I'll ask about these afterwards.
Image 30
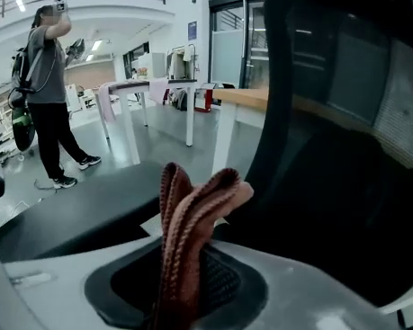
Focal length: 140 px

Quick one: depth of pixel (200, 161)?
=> ~54.5 inches
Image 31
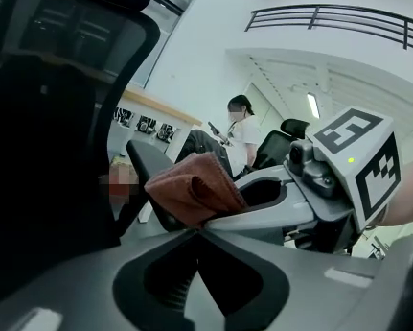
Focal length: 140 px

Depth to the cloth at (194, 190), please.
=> ~5.4 inches
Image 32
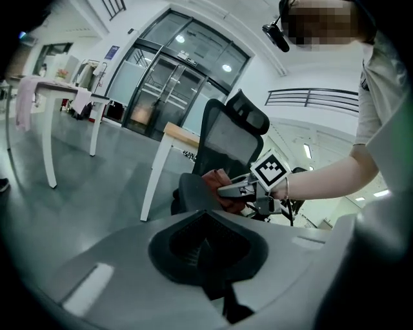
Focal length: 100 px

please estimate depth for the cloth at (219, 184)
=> ~11.1 inches
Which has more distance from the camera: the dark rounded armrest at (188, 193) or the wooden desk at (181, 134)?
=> The wooden desk
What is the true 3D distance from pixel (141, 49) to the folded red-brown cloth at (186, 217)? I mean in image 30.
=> ~248.2 inches
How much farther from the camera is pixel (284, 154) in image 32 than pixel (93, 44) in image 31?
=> 185.2 inches
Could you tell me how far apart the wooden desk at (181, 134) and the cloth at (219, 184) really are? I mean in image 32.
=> ~13.3 inches
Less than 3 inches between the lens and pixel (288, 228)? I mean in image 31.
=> No
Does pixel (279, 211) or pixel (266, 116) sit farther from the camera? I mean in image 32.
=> Pixel (266, 116)
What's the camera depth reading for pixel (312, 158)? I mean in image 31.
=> ~5.1 inches
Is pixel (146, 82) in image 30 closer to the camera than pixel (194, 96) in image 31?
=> Yes
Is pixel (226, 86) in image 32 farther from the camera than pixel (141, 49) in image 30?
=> No
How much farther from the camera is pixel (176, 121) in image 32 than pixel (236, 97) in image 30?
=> 95.1 inches
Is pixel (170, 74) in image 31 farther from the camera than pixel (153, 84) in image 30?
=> Yes
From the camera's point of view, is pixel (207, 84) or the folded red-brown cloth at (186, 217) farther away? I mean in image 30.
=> Pixel (207, 84)
